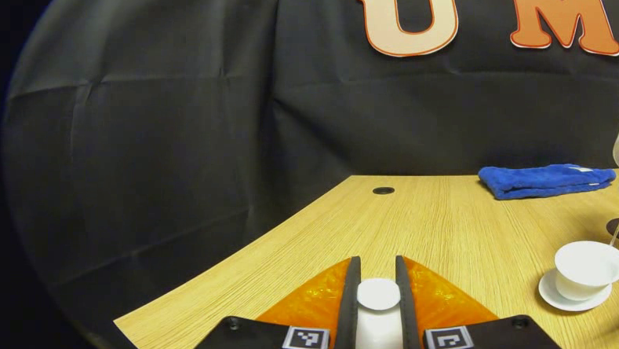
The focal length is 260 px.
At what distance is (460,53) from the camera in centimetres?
50.5

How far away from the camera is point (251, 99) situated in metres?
0.667

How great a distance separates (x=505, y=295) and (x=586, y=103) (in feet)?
2.117

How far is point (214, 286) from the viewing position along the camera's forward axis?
28.9cm

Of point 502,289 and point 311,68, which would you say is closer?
point 502,289

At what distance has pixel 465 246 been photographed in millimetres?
313

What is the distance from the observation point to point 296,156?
0.859 metres

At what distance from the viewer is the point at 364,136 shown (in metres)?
0.753

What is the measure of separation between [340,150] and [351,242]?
47.1 cm

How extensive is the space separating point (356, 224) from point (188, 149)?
1.339 feet

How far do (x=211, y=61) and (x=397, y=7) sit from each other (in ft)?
1.800

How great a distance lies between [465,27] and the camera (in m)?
0.467

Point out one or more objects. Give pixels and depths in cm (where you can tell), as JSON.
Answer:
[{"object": "white teacup lid", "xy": [378, 293], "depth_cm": 10.7}, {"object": "folded blue towel", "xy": [546, 180], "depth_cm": 38.3}, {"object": "table", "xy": [452, 221], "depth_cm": 40.7}, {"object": "open white teacup", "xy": [589, 267]}]

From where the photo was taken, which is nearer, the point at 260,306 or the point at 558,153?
the point at 260,306

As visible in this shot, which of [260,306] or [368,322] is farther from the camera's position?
[260,306]

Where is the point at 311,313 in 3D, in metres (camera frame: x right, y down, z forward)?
(-0.003, 0.068, 0.095)

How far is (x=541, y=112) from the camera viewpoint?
0.428 meters

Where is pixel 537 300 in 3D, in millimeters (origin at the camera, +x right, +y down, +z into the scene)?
(223, 167, 150)
